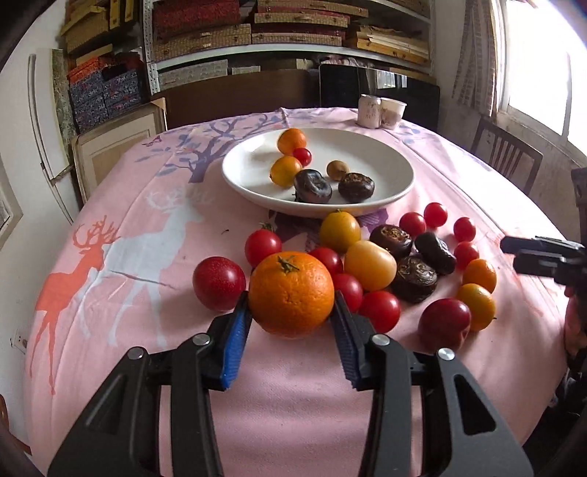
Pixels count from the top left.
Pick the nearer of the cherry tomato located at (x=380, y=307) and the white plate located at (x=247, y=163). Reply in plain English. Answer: Going with the cherry tomato.
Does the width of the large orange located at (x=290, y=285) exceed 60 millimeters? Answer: no
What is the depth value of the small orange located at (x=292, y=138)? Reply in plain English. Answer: The small orange located at (x=292, y=138) sits about 319 millimeters away.
